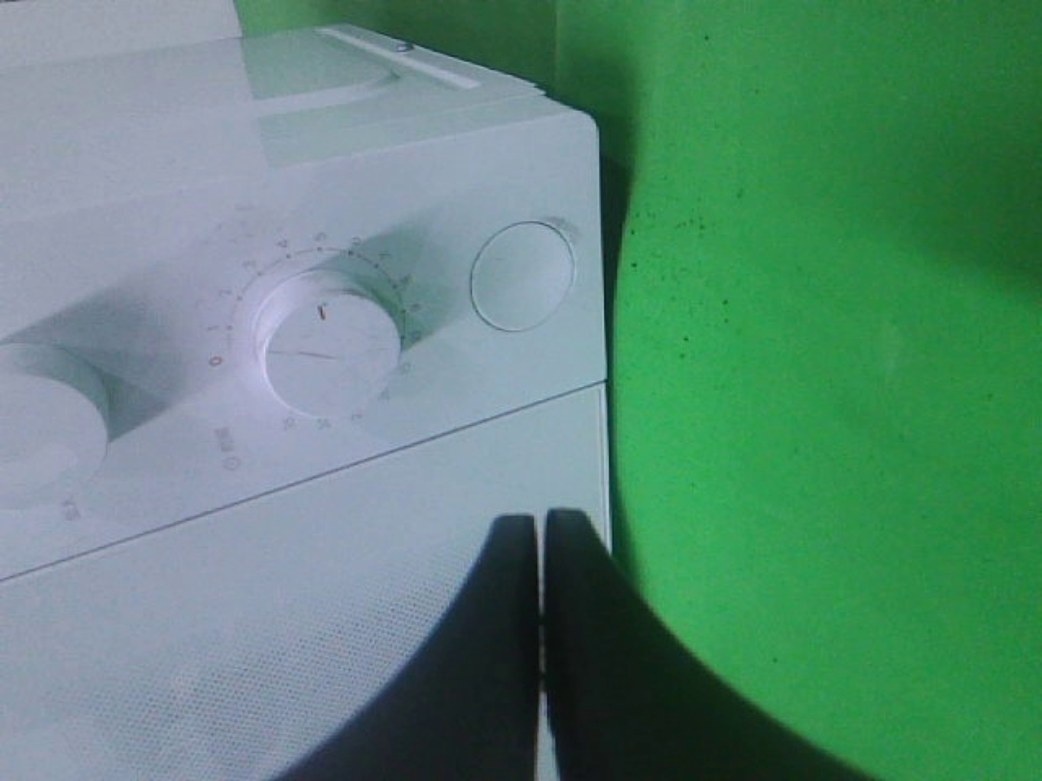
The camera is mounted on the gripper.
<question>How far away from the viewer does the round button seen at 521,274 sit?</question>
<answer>9.6 inches.</answer>
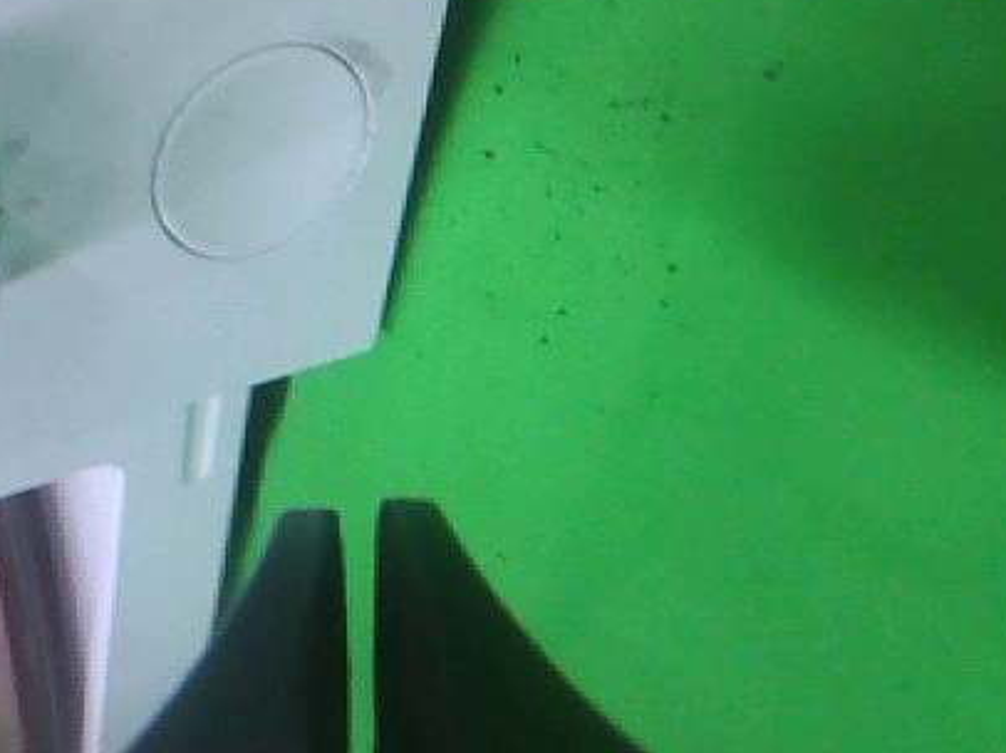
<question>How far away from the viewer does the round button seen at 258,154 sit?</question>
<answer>6.6 inches.</answer>
